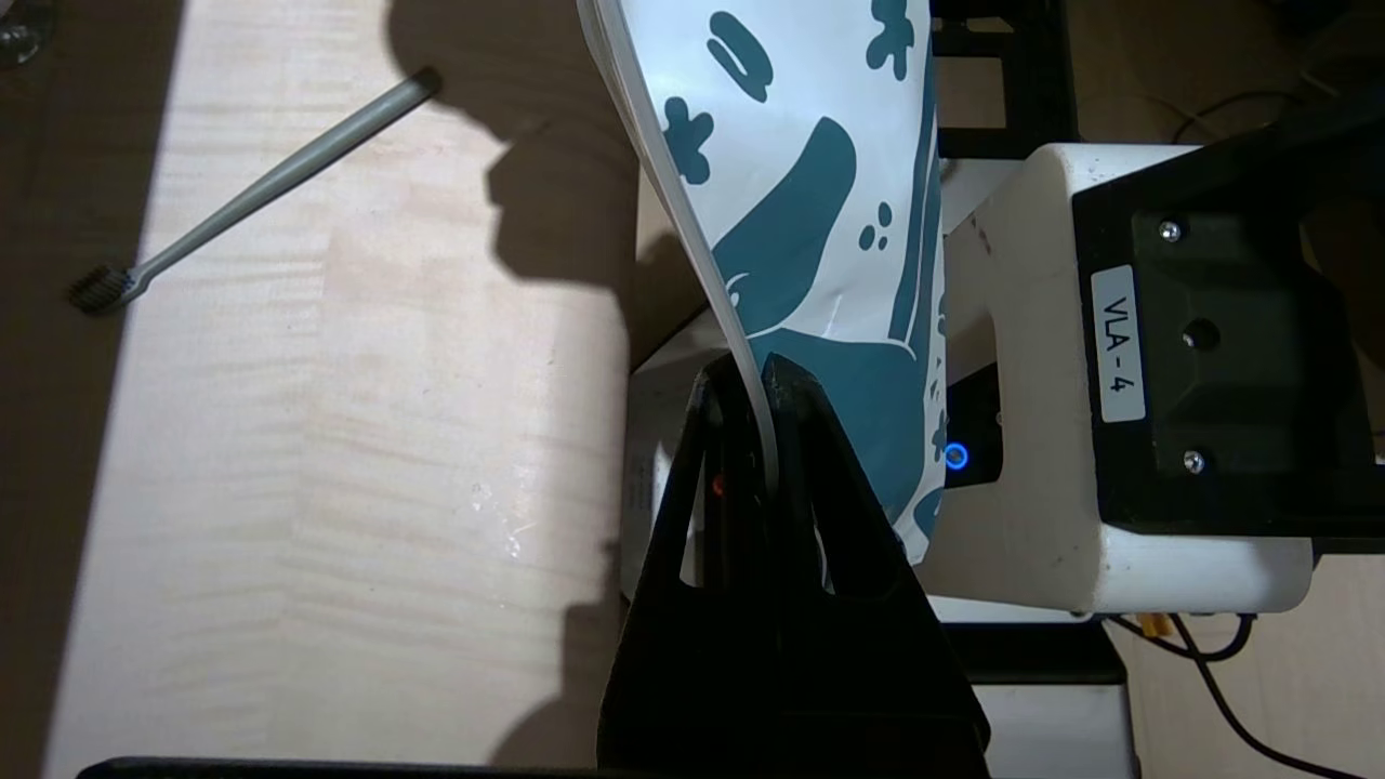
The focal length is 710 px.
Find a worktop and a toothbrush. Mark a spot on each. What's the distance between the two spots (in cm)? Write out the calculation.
Worktop: pixel (325, 434), depth ≈ 29.0 cm
Toothbrush: pixel (249, 195), depth ≈ 29.9 cm
Offset across the image ≈ 10.9 cm
Depth offset = 29.9 - 29.0 = 0.9 cm
Straight-line distance = sqrt(offset across the image^2 + depth offset^2) = sqrt(10.9^2 + 0.9^2) = 10.9 cm
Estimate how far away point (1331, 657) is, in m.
1.095
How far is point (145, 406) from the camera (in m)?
0.286
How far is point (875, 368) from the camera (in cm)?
13.6
